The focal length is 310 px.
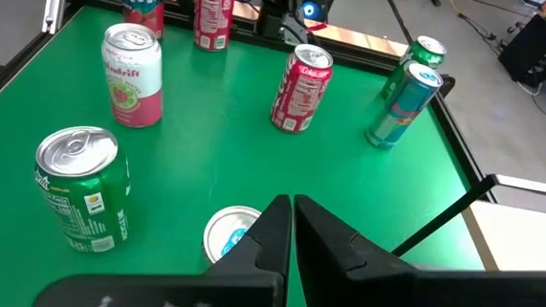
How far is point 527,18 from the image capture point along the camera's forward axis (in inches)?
164.67

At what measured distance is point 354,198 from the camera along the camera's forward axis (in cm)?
44.0

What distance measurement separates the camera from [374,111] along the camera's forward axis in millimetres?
589

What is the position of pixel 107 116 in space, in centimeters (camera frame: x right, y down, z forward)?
(-22.7, -5.1, 42.3)

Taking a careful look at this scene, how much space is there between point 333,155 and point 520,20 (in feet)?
16.529

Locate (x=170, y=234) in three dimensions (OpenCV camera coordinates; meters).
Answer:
(-0.112, 0.089, 0.339)

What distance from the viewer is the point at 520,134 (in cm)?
230.1

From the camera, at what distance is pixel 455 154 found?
1.854ft

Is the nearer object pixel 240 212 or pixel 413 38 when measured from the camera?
pixel 240 212

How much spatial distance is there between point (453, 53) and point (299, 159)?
3167 millimetres

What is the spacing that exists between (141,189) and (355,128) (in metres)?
0.356

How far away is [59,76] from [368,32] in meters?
2.778

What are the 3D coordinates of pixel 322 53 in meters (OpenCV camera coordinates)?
(0.069, -0.139, 0.434)

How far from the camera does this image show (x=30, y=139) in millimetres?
370

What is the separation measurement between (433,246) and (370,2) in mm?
3421

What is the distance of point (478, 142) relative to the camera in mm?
2102

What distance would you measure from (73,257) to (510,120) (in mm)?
2948

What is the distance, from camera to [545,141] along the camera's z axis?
232.3 cm

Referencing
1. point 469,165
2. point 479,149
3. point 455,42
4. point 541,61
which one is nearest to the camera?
point 469,165

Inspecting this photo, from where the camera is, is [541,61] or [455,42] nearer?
[541,61]

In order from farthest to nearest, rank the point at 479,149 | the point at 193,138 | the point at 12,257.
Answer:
1. the point at 479,149
2. the point at 193,138
3. the point at 12,257

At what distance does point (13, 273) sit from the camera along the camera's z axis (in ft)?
0.910

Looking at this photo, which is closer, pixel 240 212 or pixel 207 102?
pixel 240 212
